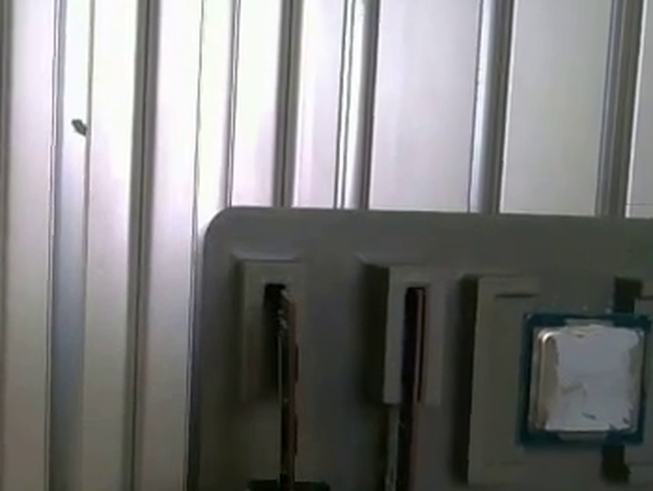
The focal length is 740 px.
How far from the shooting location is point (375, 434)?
20.8 cm

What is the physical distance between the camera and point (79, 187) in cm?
20.0

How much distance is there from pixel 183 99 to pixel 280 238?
0.048 metres

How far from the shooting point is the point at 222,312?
7.83 inches

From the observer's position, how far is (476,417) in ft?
0.669

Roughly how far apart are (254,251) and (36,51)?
0.081 m

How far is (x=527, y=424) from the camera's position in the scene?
0.680 feet

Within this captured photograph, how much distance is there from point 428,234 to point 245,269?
5.3 cm

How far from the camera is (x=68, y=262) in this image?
200mm

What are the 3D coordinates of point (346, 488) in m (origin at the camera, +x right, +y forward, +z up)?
(0.006, 0.208, -0.069)

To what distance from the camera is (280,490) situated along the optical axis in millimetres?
157

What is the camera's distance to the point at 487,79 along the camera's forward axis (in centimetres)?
22.3

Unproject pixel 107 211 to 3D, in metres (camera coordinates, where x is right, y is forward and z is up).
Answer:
(-0.061, 0.202, 0.010)

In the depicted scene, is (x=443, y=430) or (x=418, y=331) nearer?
(x=418, y=331)

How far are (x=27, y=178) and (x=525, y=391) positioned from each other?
0.149 meters

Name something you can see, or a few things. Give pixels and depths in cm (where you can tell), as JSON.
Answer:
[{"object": "thin ram", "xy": [286, 368]}, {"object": "grey tray", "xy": [379, 243], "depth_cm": 20.7}]

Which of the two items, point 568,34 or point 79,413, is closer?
point 79,413
